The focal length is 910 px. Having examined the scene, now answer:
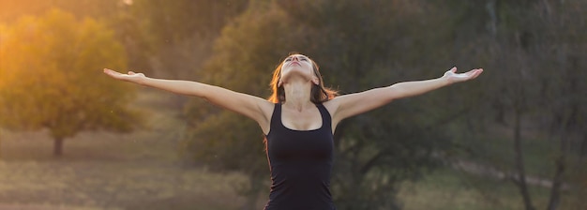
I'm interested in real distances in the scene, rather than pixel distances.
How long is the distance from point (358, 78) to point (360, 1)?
152 centimetres

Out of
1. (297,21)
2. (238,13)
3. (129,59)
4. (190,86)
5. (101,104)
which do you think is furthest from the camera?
(129,59)

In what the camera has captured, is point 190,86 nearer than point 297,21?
Yes

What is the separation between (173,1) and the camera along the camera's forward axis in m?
30.4

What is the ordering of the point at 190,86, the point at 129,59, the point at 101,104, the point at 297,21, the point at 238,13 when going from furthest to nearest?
the point at 129,59 → the point at 101,104 → the point at 238,13 → the point at 297,21 → the point at 190,86

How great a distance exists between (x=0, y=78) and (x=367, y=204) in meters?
18.7

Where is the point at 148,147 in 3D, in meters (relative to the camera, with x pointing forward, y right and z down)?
(35.69, -5.69, 1.68)

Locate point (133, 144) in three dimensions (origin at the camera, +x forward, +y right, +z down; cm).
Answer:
(3656, -644, 160)

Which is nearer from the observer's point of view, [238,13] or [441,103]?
[441,103]

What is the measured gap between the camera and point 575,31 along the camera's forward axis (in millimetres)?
16000

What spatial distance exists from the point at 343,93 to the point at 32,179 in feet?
39.7

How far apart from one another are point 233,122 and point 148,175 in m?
11.3

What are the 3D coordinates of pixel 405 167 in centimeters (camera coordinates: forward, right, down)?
(1753, 216, 120)

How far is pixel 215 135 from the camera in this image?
17.9 m

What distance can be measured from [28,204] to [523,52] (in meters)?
10.7

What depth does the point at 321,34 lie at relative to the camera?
16.6m

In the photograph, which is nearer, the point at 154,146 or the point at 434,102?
the point at 434,102

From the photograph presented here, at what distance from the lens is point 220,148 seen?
17.8m

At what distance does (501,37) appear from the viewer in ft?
62.1

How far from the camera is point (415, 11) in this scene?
55.8 feet

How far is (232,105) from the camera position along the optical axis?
4.49 metres

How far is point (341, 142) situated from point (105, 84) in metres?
16.2

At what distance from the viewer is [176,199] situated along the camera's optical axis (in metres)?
23.5
